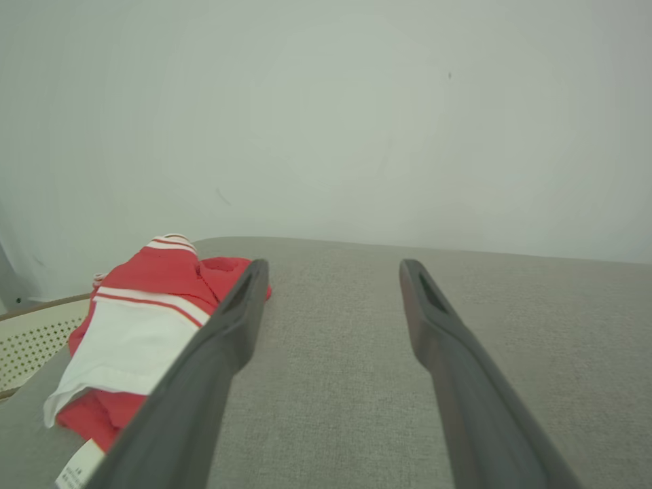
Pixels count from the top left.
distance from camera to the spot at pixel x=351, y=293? 35.5 cm
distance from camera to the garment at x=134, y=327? 26.9 cm
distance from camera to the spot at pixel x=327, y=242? 49.0 cm
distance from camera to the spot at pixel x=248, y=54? 52.0 cm
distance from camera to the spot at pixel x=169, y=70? 53.7 cm
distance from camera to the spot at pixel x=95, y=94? 56.0 cm
